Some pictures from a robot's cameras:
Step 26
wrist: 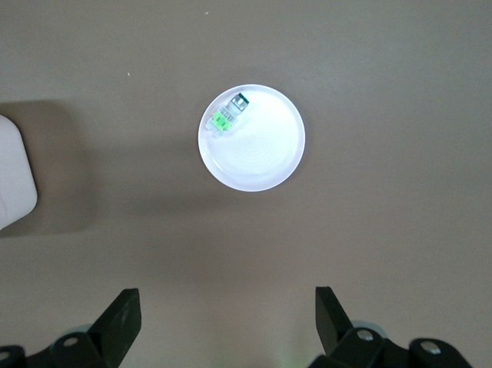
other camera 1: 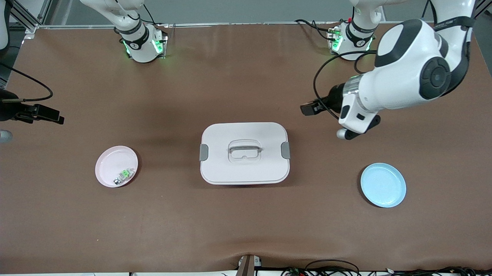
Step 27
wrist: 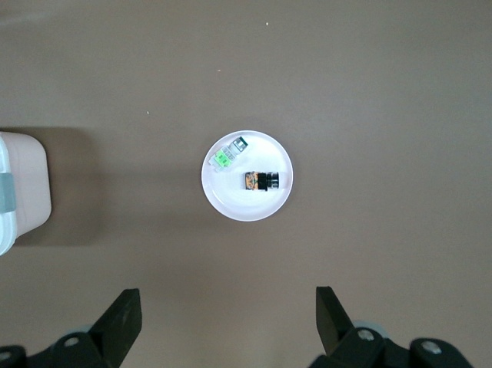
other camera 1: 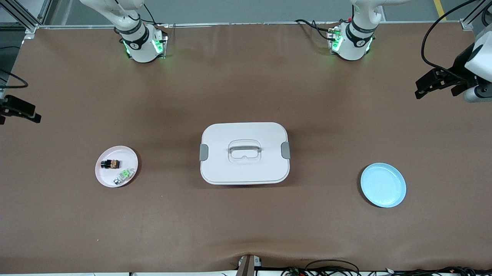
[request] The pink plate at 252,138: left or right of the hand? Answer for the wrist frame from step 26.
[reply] right
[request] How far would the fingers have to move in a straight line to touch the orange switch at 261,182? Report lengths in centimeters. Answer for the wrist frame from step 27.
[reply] 43.3
